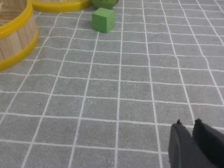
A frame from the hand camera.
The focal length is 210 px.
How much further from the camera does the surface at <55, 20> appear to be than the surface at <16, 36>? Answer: 0.144 metres.
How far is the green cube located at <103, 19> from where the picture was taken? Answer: 0.425 metres.
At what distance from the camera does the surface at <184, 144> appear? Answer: 0.092 metres.
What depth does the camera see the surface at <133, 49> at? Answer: 0.403 metres.
